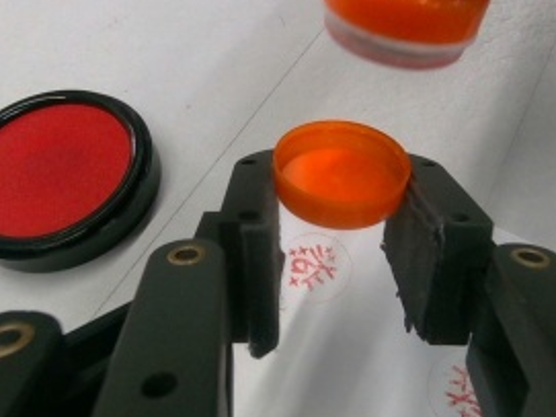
Operator: How broad is the orange cap seen at (341, 165)?
Robot: about 0.025 m
